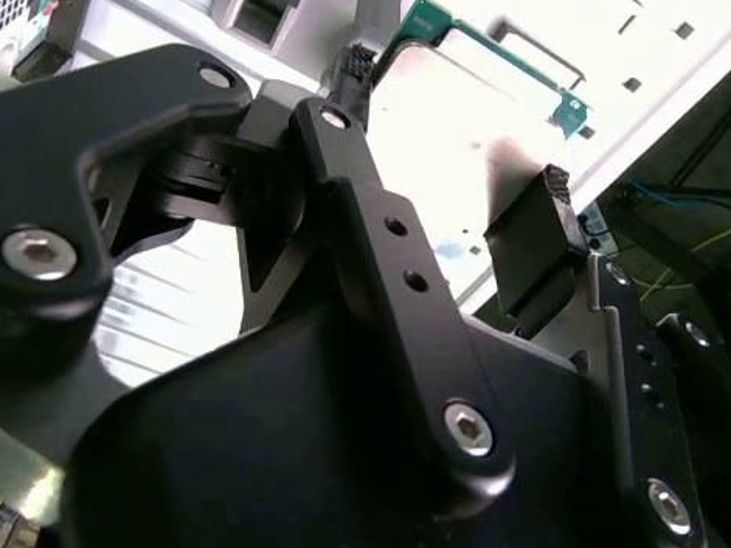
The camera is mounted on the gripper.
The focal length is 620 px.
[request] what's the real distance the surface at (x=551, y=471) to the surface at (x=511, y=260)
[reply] 8.3 cm
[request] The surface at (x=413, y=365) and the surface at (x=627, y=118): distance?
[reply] 37.2 cm
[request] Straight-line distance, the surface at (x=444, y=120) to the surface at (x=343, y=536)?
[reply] 10.7 cm
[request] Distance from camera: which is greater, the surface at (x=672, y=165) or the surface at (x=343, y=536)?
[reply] The surface at (x=672, y=165)
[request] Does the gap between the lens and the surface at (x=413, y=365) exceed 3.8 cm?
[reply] Yes
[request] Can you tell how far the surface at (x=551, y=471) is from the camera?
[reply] 8.1 cm
